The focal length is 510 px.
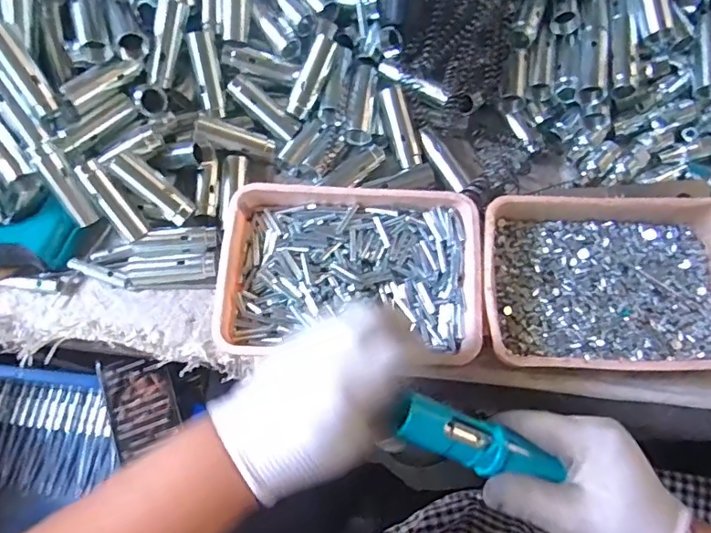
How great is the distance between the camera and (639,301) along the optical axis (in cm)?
41.7

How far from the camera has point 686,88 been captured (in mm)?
452

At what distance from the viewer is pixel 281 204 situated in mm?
432

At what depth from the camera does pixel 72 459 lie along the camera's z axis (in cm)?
67.6

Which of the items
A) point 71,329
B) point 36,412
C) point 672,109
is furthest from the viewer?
point 36,412

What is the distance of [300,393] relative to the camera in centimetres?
28.3

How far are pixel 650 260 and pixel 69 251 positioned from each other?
0.486 metres

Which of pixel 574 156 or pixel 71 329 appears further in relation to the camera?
pixel 574 156

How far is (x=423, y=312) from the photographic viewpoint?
40.9 cm

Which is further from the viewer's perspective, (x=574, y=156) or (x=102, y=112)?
(x=574, y=156)

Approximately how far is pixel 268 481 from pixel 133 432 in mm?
354

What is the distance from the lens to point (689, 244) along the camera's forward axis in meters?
0.431

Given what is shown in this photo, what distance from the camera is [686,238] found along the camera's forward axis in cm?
43.3

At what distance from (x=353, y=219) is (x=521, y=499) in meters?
0.238

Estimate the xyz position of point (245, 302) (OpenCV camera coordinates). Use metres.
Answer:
(-0.087, 0.028, 0.400)

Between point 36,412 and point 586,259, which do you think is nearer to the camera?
point 586,259

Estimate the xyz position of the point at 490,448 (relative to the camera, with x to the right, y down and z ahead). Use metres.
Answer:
(0.083, 0.112, 0.310)

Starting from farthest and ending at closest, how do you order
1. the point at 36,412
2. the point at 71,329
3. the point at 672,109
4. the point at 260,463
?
the point at 36,412, the point at 672,109, the point at 71,329, the point at 260,463

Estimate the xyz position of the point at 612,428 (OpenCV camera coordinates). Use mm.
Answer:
(158, 99, 310)

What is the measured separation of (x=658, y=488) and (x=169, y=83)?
0.467m

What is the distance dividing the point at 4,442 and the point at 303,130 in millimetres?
589

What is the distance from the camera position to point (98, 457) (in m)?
0.673

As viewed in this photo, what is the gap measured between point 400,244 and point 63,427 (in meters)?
0.552
